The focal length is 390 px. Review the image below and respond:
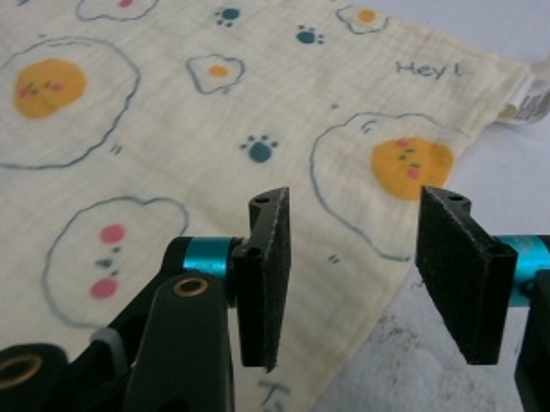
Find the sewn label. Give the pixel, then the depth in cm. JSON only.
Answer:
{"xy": [536, 89], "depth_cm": 18.9}

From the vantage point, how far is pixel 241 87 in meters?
0.197

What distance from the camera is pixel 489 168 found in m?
0.164

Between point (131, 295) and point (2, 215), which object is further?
point (2, 215)

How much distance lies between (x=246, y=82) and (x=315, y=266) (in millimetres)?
104

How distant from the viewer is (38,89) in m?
0.201

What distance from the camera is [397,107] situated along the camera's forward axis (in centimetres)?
18.6

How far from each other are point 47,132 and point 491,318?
190 mm

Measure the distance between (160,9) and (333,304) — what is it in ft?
0.651

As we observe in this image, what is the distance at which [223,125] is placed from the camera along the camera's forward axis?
0.184 metres

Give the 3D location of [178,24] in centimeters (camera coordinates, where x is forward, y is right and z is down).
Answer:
(22.7, -5.4, -10.2)

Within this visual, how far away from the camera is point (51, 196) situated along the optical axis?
0.167 m

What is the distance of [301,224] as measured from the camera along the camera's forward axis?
15.4 centimetres

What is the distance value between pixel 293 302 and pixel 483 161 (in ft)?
0.345

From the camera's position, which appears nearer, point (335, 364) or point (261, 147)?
point (335, 364)

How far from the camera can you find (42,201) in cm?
16.5

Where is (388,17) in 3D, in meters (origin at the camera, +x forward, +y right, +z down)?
(0.225, 0.067, -0.112)

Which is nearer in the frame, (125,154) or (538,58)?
(125,154)
